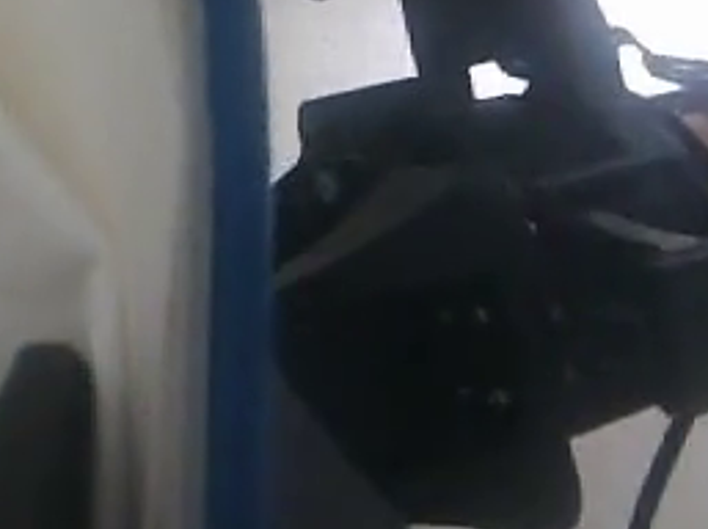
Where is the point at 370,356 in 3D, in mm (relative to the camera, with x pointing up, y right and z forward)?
(-16, 3, 239)

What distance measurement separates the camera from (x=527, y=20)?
0.900ft

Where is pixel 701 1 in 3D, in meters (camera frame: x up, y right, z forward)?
(0.130, 0.168, 0.689)

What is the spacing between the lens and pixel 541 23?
0.274 meters

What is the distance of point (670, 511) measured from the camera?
0.460 meters

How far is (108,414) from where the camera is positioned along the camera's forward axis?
3.96 inches

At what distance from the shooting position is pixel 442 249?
0.777ft

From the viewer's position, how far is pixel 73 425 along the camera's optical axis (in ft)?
0.327

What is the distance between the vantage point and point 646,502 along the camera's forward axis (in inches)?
17.45

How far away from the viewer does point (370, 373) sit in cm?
24.0

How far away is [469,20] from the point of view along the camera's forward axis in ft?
0.924
